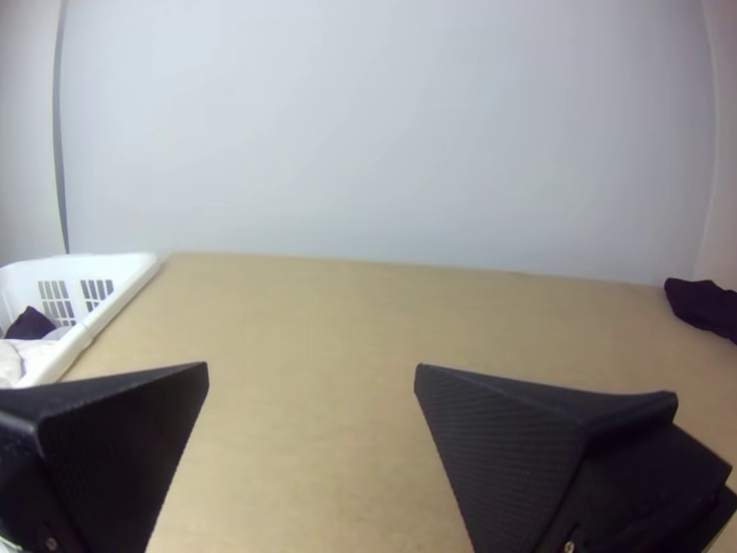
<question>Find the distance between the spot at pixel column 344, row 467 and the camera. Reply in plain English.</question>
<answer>From the viewpoint of this photo, the spot at pixel column 344, row 467 is 20.8 centimetres away.</answer>
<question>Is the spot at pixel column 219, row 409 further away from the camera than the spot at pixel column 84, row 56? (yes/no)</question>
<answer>No</answer>
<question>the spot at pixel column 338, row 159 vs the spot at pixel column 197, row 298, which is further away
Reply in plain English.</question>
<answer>Comparing the spot at pixel column 338, row 159 with the spot at pixel column 197, row 298, the object at greater depth is the spot at pixel column 338, row 159.</answer>
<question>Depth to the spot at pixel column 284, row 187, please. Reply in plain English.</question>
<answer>The spot at pixel column 284, row 187 sits 62.1 centimetres from the camera.</answer>
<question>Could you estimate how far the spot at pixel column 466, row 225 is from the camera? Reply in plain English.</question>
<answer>The distance from the camera to the spot at pixel column 466, row 225 is 67.4 centimetres.</answer>
